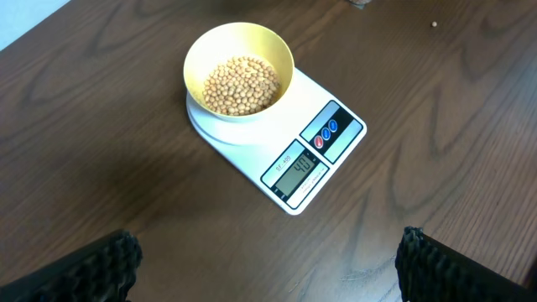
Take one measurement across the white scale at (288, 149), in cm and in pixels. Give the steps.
Real size ≈ 15.1 cm
Edge pixels: (234, 165), (308, 77)
Size in the image = √((308 - 234)² + (165 - 77)²) = 115 px
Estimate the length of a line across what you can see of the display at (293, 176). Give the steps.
Real size ≈ 5.3 cm
Edge pixels: (281, 191), (309, 158)
Size in the image = √((309 - 281)² + (191 - 158)²) = 43 px
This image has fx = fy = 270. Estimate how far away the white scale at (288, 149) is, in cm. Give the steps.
Distance = focal length × real size / size in the image = 270 × 15.1 / 115 = 35.5 cm
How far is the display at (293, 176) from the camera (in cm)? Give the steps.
Distance = focal length × real size / size in the image = 270 × 5.3 / 43 = 33.3 cm
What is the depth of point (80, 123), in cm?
35.9
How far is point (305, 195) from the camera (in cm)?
31.8
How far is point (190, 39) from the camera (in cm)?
40.6
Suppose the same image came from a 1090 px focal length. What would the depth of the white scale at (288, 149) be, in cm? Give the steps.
Distance = focal length × real size / size in the image = 1090 × 15.1 / 115 = 143.1 cm
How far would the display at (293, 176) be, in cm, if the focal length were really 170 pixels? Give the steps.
Distance = focal length × real size / size in the image = 170 × 5.3 / 43 = 21.0 cm
